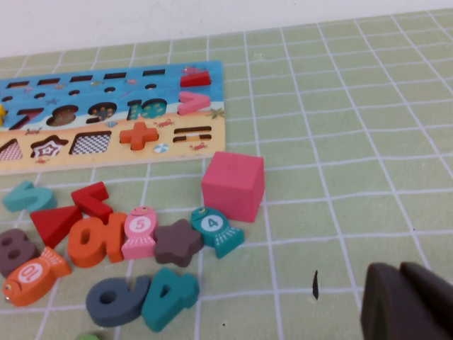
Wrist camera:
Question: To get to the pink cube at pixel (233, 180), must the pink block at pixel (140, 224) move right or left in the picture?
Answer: right

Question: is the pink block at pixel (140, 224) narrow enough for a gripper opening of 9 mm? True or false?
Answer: false

